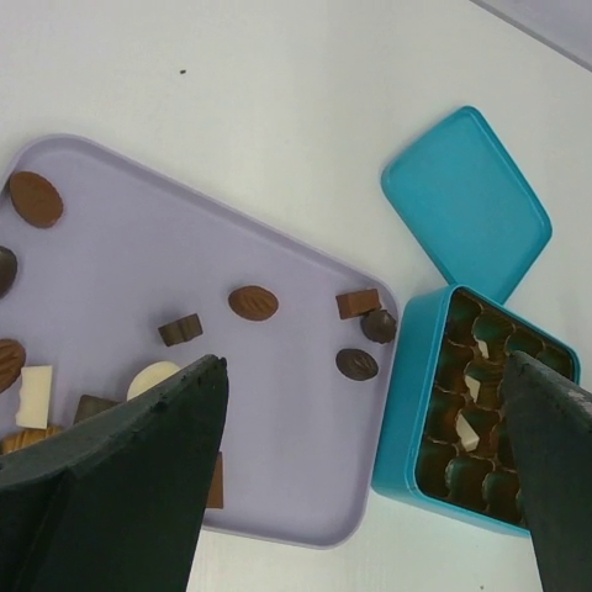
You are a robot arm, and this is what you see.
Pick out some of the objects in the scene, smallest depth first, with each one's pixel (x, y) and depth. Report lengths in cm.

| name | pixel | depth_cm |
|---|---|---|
| rectangular white chocolate | [36, 381] | 30.2 |
| brown oval chocolate | [33, 197] | 32.4 |
| brown square chocolate | [188, 328] | 35.5 |
| brown oval chocolate | [254, 302] | 39.2 |
| teal box | [444, 448] | 42.9 |
| brown oval chocolate | [355, 364] | 43.4 |
| brown square chocolate | [357, 304] | 44.3 |
| round dark chocolate | [379, 326] | 44.4 |
| rectangular white chocolate | [468, 435] | 45.9 |
| teal lid | [456, 188] | 56.3 |

